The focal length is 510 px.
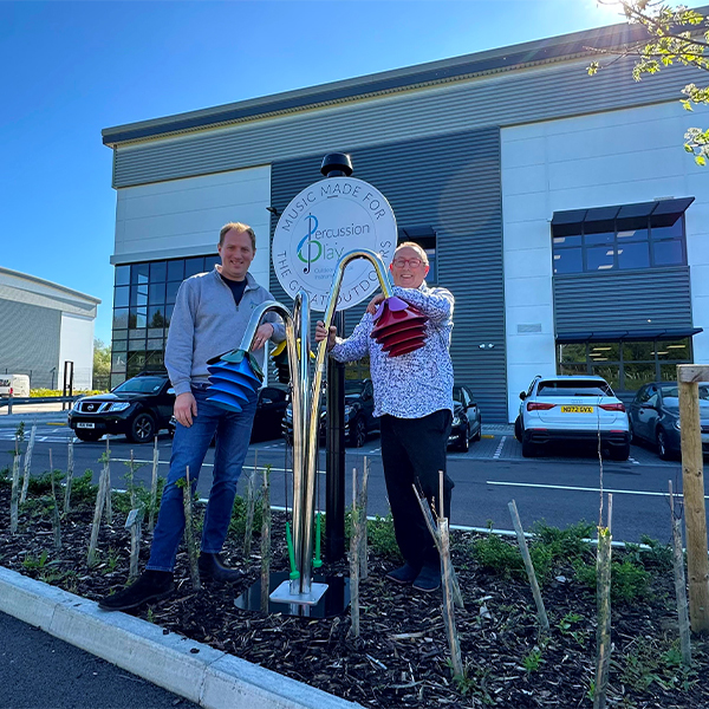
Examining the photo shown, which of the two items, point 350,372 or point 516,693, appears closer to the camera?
point 516,693

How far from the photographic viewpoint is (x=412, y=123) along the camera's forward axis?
17.9 meters

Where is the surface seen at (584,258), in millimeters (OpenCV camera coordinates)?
(7259, -3042, 16047)

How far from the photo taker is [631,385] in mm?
15453

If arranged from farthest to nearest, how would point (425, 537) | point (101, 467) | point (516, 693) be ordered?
point (101, 467) → point (425, 537) → point (516, 693)

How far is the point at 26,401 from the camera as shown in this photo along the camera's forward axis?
1070 inches

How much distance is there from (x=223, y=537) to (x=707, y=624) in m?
2.33

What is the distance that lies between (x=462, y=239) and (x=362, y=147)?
17.0 ft

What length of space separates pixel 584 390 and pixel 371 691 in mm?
8193

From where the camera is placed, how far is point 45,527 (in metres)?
3.73

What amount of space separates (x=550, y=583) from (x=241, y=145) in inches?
817

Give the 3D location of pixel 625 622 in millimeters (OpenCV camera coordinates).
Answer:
(1207, 1191, 2262)

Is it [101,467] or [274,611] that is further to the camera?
[101,467]

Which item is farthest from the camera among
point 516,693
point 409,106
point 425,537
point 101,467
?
point 409,106

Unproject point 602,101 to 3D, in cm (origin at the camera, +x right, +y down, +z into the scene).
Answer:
(774, -793, 1589)

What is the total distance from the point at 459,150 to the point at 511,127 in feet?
5.90

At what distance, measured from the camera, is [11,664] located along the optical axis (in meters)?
2.10

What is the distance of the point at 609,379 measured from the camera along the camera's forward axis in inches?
614

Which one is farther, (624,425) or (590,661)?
(624,425)

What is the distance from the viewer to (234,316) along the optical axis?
2.78 metres

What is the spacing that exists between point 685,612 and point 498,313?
593 inches

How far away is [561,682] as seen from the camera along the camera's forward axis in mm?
1802

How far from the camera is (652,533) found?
4.44m
